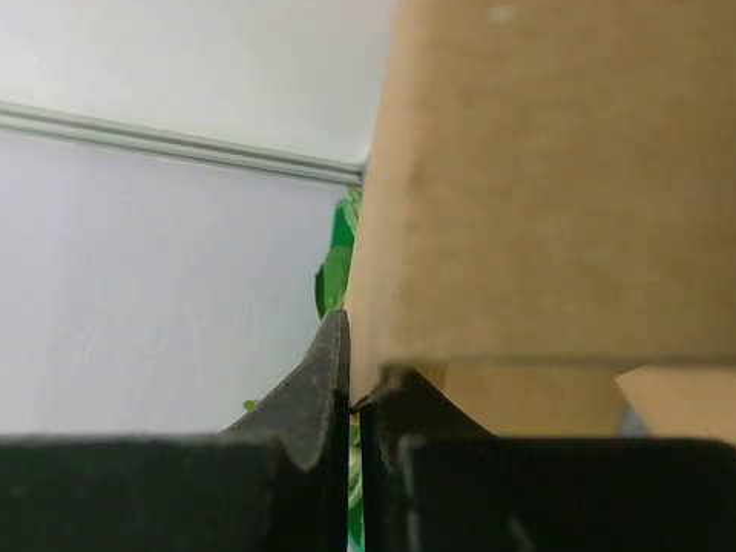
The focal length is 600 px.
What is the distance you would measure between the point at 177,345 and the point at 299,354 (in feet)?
0.560

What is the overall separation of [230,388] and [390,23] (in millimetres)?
510

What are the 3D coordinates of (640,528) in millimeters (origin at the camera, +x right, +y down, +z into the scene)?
(14, 13, 32)

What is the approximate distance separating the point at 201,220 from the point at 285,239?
0.419ft

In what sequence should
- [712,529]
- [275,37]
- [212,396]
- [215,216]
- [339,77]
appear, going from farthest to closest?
[215,216] → [212,396] → [339,77] → [275,37] → [712,529]

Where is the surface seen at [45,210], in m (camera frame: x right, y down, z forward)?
(-0.436, -0.088, 0.797)

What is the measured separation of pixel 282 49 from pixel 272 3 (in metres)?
0.076

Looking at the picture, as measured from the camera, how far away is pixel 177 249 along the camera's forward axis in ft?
2.778

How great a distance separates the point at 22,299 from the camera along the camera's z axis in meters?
0.757

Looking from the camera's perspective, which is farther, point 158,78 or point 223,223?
point 223,223

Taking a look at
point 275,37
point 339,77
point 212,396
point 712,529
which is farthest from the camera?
point 212,396

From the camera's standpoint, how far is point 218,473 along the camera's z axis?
33 millimetres

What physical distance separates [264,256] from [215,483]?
0.872m

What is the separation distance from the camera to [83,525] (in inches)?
1.24

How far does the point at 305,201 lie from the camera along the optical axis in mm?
943

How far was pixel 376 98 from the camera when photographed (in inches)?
31.23

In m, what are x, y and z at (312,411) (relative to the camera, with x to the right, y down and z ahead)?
(-0.008, 0.020, 0.088)

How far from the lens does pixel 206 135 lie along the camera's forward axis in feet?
2.895

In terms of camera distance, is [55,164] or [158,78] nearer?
[158,78]

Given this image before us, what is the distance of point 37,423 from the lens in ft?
2.374

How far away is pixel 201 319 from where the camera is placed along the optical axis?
83.2 centimetres

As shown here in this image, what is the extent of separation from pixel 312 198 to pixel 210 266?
0.643 ft
